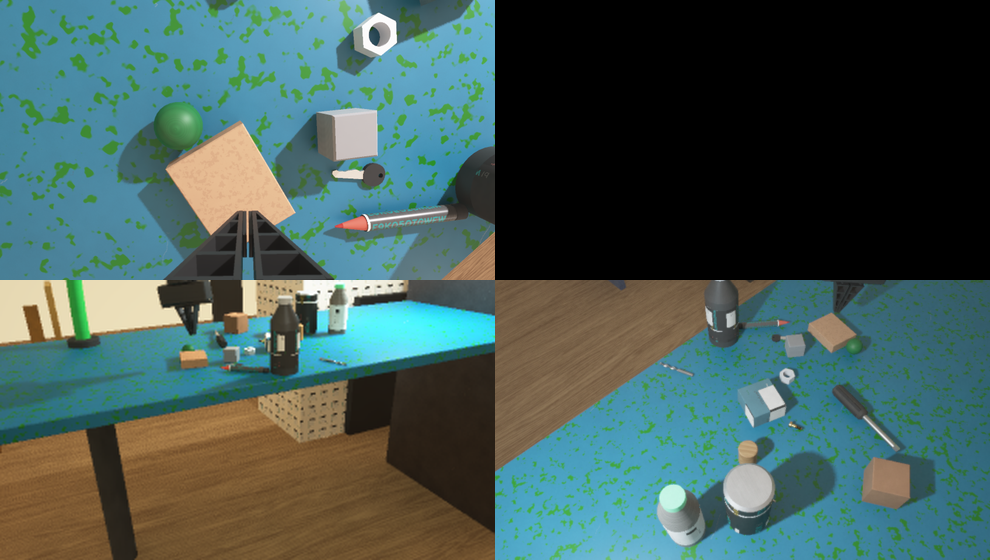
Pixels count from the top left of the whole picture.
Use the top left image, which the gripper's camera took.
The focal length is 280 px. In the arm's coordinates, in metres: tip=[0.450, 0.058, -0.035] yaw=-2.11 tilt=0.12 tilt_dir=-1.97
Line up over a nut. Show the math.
Nut: at (384, 34)
Where the gripper would land: (239, 190)
Error right in the picture ≈ 0.112 m
Error up in the picture ≈ 0.111 m
Picture right, in the arm's axes = (cos(yaw), sin(yaw)) = (cos(-2.11), sin(-2.11)) = (-0.513, -0.858)
Picture up, in the arm's axes = (-sin(yaw), cos(yaw)) = (0.858, -0.513)
Move = error right · picture right + error up · picture up = 0.112 · (-0.513, -0.858) + 0.111 · (0.858, -0.513) = (0.038, -0.153) m
Goal = tip + move = (0.450, 0.058) + (0.038, -0.153) = (0.488, -0.095) m
Distance to move = √(0.038² + (-0.153)²) = 0.158 m
Lined up before the move (within 0.02 m)? 0.158 ≥ 0.02, so no
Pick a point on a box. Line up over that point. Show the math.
Box: at (229, 180)
Where the gripper would land: (239, 190)
Error right in the picture ≈ -0.007 m
Error up in the picture ≈ 0.008 m
Picture right, in the arm's axes = (cos(yaw), sin(yaw)) = (cos(-2.11), sin(-2.11)) = (-0.513, -0.858)
Picture up, in the arm's axes = (-sin(yaw), cos(yaw)) = (0.858, -0.513)
Move = error right · picture right + error up · picture up = -0.007 · (-0.513, -0.858) + 0.008 · (0.858, -0.513) = (0.010, 0.002) m
Goal = tip + move = (0.450, 0.058) + (0.010, 0.002) = (0.460, 0.060) m
Distance to move = √(0.010² + 0.002²) = 0.010 m
Lined up before the move (within 0.02 m)? 0.010 < 0.02, so yes
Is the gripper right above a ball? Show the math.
Ball: at (177, 125)
Where the gripper would land: (239, 190)
Error right in the picture ≈ -0.039 m
Error up in the picture ≈ 0.049 m
Picture right, in the arm's axes = (cos(yaw), sin(yaw)) = (cos(-2.11), sin(-2.11)) = (-0.513, -0.858)
Picture up, in the arm's axes = (-sin(yaw), cos(yaw)) = (0.858, -0.513)
Move = error right · picture right + error up · picture up = -0.039 · (-0.513, -0.858) + 0.049 · (0.858, -0.513) = (0.062, 0.008) m
Goal = tip + move = (0.450, 0.058) + (0.062, 0.008) = (0.512, 0.066) m
Distance to move = √(0.062² + 0.008²) = 0.063 m
Lined up (within 0.02 m)? 0.063 ≥ 0.02, so no
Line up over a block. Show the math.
Block: at (347, 133)
Where the gripper would land: (239, 190)
Error right in the picture ≈ 0.074 m
Error up in the picture ≈ 0.041 m
Picture right, in the arm's axes = (cos(yaw), sin(yaw)) = (cos(-2.11), sin(-2.11)) = (-0.513, -0.858)
Picture up, in the arm's axes = (-sin(yaw), cos(yaw)) = (0.858, -0.513)
Move = error right · picture right + error up · picture up = 0.074 · (-0.513, -0.858) + 0.041 · (0.858, -0.513) = (-0.003, -0.085) m
Goal = tip + move = (0.450, 0.058) + (-0.003, -0.085) = (0.447, -0.027) m
Distance to move = √((-0.003)² + (-0.085)²) = 0.085 m
Lined up before the move (within 0.02 m)? 0.085 ≥ 0.02, so no
